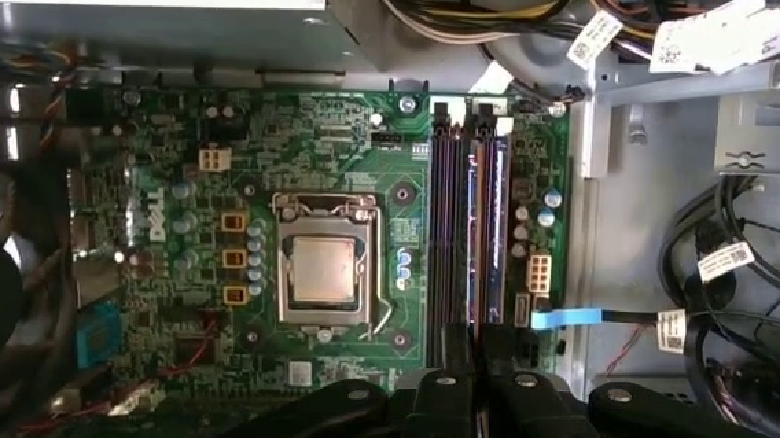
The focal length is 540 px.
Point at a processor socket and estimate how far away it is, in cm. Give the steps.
Location: (327, 231)
Endpoints: (326, 194), (326, 326)
Apparent size = 326 - 194 = 132 px
Actual size ≈ 6.6 cm
Depth = focal length · actual size / apparent size = 540 · 6.6 / 132 = 27.0 cm
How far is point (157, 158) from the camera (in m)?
0.263
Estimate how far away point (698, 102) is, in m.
0.280
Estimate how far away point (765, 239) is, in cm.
28.8
